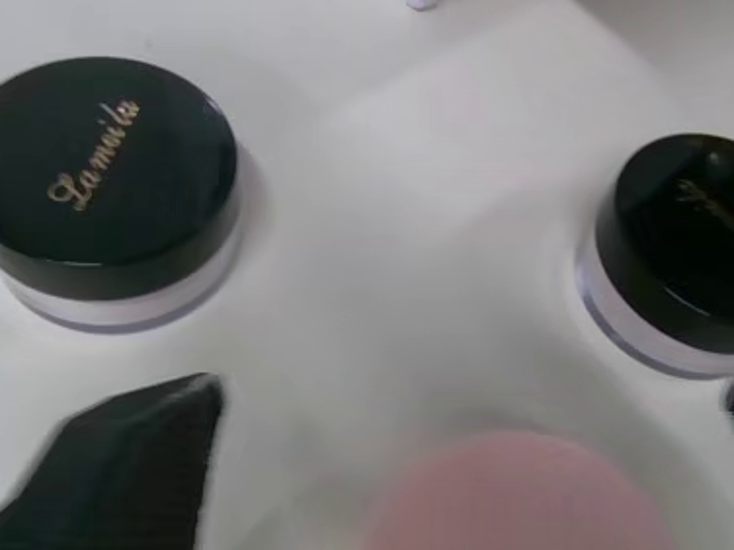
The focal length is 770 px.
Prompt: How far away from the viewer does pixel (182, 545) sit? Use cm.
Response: ~8.5 centimetres

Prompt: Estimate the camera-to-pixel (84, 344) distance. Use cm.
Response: ~16.6 centimetres

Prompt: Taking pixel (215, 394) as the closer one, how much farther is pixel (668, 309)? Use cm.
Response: ~5.7 centimetres

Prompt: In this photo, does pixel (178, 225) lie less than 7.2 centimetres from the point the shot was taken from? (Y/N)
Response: N

